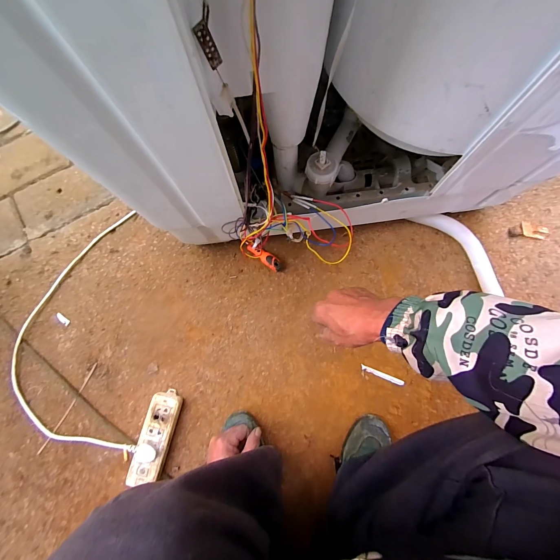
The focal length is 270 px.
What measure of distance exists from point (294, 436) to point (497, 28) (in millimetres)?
670

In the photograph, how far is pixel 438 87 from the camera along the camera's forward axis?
0.304 metres

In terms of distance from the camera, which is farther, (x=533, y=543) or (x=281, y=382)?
(x=281, y=382)

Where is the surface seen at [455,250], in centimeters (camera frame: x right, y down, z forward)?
(42.1, -7.1, 64.7)

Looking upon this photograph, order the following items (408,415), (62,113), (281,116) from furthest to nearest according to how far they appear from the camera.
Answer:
(408,415) → (281,116) → (62,113)

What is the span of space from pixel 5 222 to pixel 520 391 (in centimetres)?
103.7

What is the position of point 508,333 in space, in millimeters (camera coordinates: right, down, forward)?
(184, 43, 217)

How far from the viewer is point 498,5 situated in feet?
0.735

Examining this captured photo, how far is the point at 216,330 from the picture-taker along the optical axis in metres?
0.619

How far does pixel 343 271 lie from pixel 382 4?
45.2 cm

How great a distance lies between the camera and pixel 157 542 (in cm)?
16.3

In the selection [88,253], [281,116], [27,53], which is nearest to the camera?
[27,53]

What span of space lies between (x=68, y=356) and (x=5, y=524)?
345mm

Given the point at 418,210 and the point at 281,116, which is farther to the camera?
the point at 418,210

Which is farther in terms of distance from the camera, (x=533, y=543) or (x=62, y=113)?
(x=62, y=113)

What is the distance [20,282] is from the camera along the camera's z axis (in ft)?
2.148

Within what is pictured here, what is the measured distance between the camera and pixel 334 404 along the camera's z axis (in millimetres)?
583

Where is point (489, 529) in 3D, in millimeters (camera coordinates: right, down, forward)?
(165, 197, 213)

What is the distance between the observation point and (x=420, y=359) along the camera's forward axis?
25.9 centimetres

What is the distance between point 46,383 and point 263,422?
497 millimetres

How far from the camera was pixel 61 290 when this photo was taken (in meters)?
0.648

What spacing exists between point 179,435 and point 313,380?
12.31 inches

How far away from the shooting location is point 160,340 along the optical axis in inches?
24.60
